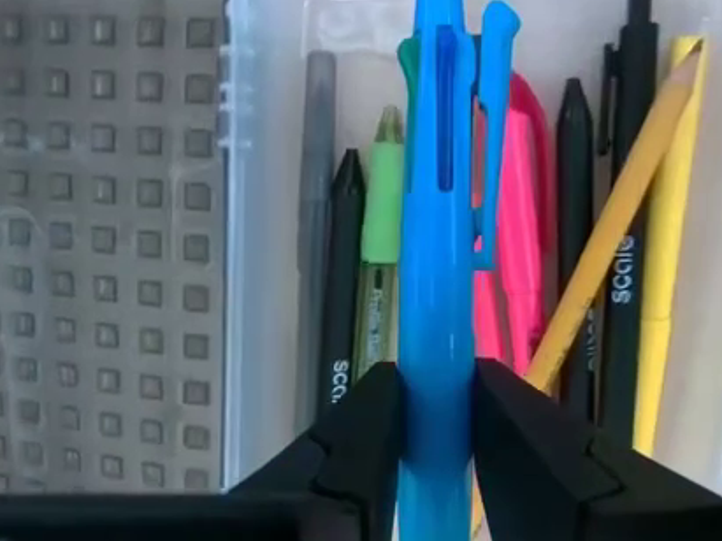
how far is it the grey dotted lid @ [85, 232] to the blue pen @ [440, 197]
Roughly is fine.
It's about 15 centimeters.

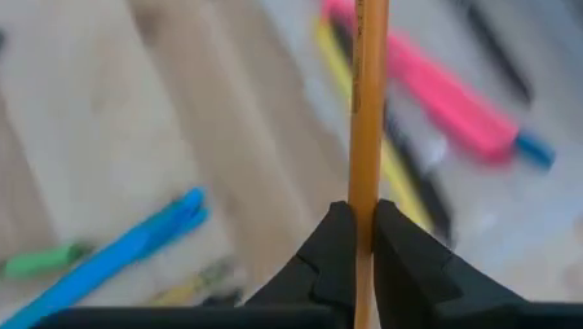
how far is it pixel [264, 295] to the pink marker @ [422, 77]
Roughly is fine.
It's about 19 centimeters.

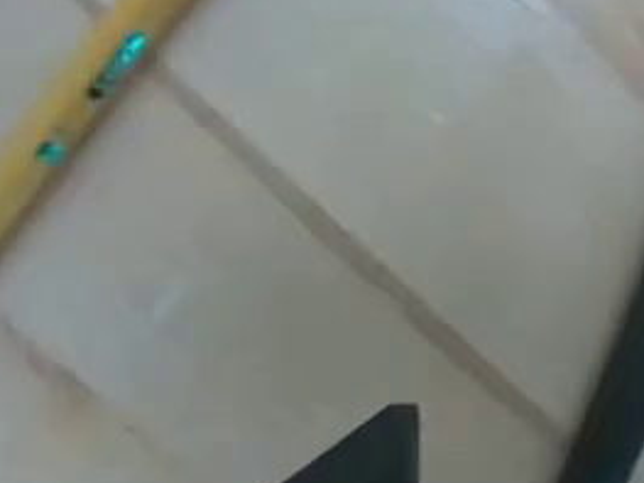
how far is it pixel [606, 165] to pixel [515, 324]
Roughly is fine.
It's about 3 centimeters.

